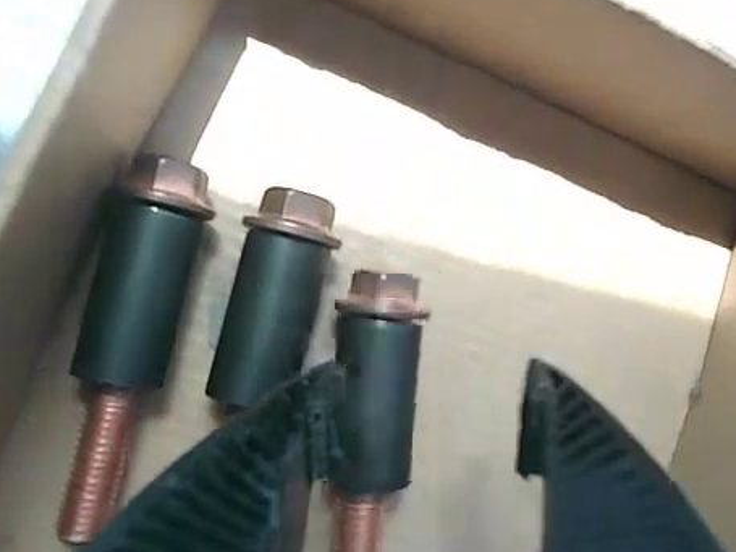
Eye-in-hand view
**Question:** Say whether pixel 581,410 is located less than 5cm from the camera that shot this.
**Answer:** No

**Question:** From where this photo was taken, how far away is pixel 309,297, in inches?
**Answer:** I'd say 5.9in.

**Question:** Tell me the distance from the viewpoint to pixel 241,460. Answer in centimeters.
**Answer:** Estimated at 10.2cm.

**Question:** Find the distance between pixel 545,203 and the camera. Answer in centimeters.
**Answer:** Pixel 545,203 sits about 17.4cm away.

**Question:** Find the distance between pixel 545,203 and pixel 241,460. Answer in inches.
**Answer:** About 4.1in apart.

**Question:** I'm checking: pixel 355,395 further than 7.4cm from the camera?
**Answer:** Yes

